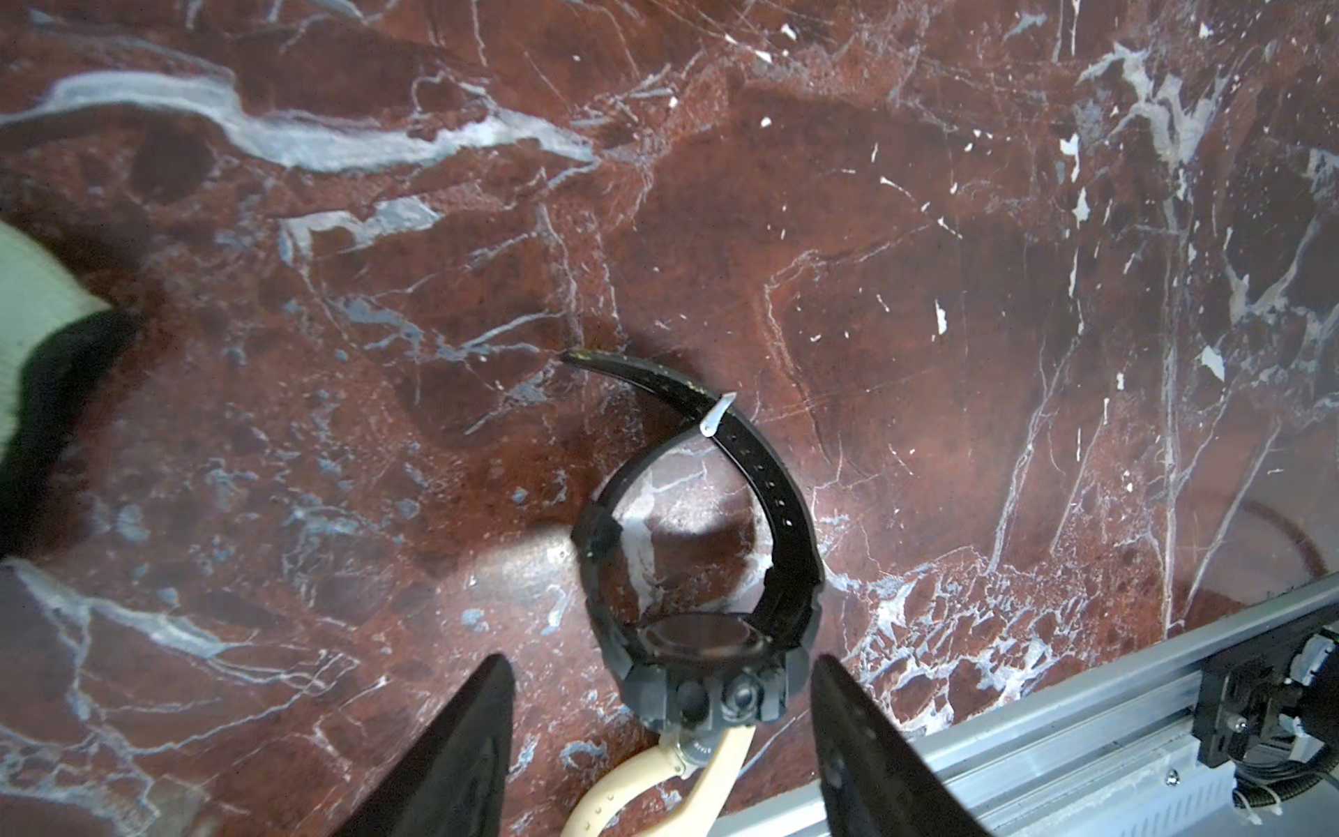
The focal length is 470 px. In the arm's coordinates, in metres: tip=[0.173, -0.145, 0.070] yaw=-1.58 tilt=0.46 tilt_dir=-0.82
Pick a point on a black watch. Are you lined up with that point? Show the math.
Black watch: at (700, 675)
Where the gripper would land: (603, 552)
Gap right in the image ~ 0.015 m
Gap up in the image ~ -0.014 m
Image right, in the arm's axes = (cos(yaw), sin(yaw)) = (cos(-1.58), sin(-1.58)) = (-0.009, -1.000)
Image up, in the arm's axes = (-sin(yaw), cos(yaw)) = (1.000, -0.009)
Move = gap right * image right + gap up * image up = 0.015 * (-0.009, -1.000) + (-0.014) * (1.000, -0.009) = (-0.014, -0.015) m
New position = tip + move = (0.173, -0.145) + (-0.014, -0.015) = (0.159, -0.160) m
Distance to move = sqrt((-0.014)**2 + (-0.015)**2) = 0.021 m
Lined up (within 0.02 m)? 0.021 >= 0.02, so no
